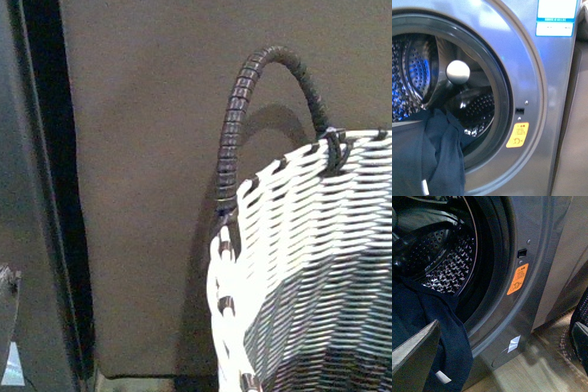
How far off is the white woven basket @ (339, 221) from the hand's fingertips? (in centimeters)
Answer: 25.4 cm.
